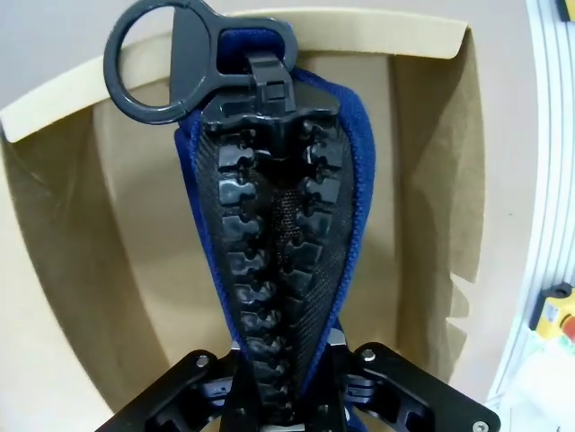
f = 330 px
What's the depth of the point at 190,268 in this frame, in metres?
0.199
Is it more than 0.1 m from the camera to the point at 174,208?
Yes
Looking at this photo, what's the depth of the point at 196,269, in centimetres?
20.0
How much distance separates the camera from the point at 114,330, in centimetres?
16.2
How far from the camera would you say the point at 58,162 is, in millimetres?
130
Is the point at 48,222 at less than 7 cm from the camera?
No
